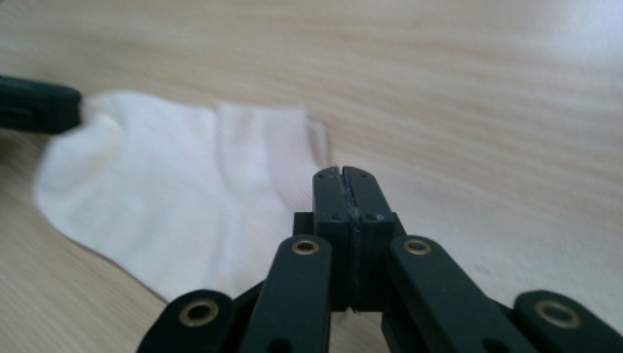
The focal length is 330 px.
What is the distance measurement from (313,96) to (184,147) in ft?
0.237

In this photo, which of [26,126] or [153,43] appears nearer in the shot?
[26,126]

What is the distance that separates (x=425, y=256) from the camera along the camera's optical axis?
66mm

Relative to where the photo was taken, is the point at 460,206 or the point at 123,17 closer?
the point at 460,206

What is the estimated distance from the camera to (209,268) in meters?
0.132

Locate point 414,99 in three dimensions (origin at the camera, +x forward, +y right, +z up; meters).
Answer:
(0.148, 0.047, 0.035)

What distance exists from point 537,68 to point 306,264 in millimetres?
137

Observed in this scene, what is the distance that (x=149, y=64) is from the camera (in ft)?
0.735

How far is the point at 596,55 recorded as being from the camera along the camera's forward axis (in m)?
0.133

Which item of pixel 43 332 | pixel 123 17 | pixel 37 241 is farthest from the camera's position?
pixel 123 17

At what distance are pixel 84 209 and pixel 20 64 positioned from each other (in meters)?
0.201

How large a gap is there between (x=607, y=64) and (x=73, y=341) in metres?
0.246

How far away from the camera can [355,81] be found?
0.164 metres

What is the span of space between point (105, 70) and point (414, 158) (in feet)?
0.743

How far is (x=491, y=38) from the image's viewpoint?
0.500 ft

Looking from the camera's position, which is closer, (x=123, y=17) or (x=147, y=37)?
(x=147, y=37)

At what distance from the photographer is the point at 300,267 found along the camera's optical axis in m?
0.063

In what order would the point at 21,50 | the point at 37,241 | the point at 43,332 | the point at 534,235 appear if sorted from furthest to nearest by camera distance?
the point at 21,50
the point at 37,241
the point at 43,332
the point at 534,235

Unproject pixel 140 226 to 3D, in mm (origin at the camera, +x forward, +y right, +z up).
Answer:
(156, -81, -24)

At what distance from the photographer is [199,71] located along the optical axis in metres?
0.204

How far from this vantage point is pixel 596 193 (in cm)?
10.9

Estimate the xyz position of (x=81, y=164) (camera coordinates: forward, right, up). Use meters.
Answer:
(0.184, -0.128, 0.007)

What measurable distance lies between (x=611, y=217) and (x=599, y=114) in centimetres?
4.2
